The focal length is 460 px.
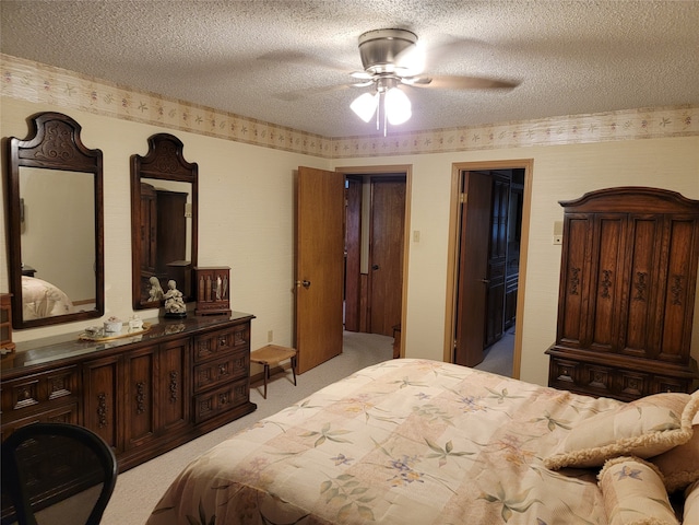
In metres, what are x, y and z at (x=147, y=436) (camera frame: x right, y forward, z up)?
(-1.26, 2.85, -1.09)

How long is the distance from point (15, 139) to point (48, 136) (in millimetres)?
179

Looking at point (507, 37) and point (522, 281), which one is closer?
point (507, 37)

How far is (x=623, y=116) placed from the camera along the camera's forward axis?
133 inches

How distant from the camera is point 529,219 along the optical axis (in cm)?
382

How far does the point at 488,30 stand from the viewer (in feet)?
6.59

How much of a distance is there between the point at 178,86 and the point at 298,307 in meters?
2.25

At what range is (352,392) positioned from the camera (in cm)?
228

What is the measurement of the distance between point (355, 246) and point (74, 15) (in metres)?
4.40

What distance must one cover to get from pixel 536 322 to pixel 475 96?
1.93 metres

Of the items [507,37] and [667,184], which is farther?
[667,184]

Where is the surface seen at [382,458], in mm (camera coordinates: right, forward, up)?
(122, 1668, -715)

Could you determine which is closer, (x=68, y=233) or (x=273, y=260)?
(x=68, y=233)

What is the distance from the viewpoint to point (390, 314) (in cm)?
598

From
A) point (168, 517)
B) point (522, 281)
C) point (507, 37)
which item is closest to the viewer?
point (168, 517)

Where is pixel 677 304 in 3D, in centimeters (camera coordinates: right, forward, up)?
(207, 288, -27)

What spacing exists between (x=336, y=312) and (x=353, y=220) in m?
1.57

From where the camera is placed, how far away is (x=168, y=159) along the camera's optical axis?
332 centimetres

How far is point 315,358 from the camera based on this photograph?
4703mm

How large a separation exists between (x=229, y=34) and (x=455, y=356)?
11.2ft

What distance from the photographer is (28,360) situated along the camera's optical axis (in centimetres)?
234

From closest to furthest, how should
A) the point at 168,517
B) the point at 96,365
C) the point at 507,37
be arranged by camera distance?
1. the point at 168,517
2. the point at 507,37
3. the point at 96,365

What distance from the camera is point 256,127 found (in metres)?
4.03
